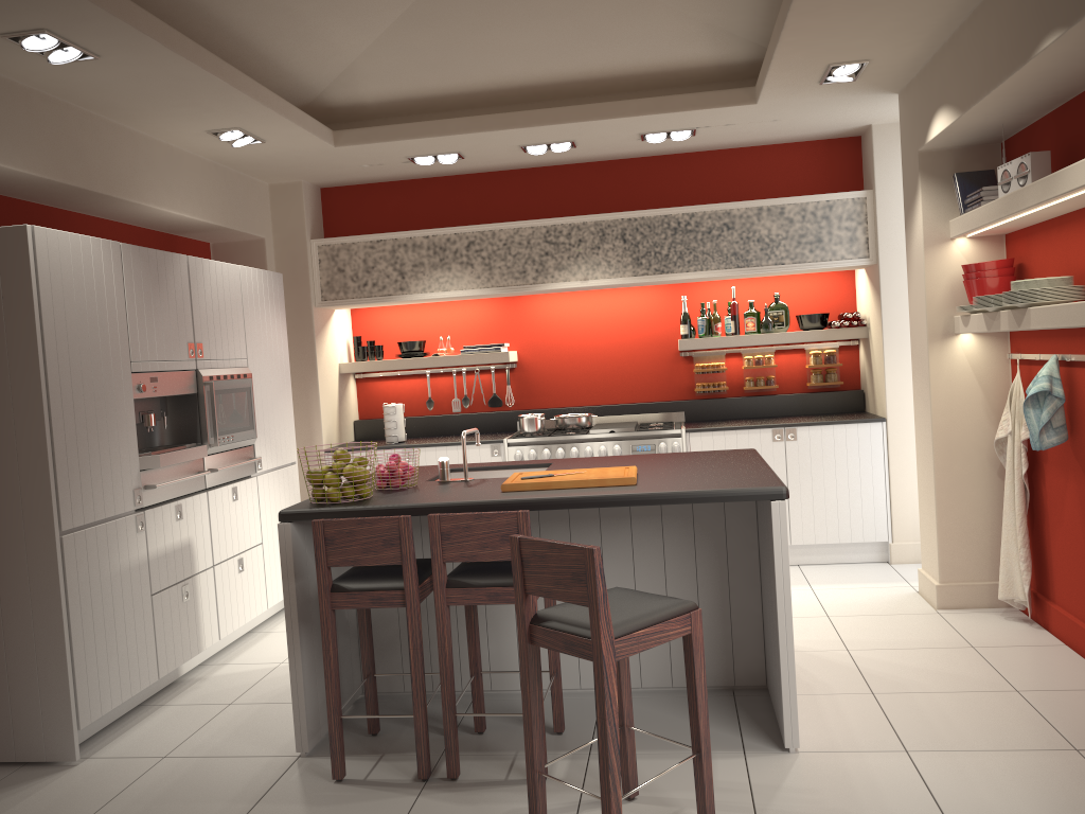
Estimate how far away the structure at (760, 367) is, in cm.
725.5
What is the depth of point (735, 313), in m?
7.092
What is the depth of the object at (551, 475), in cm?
409.3
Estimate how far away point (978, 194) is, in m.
5.005
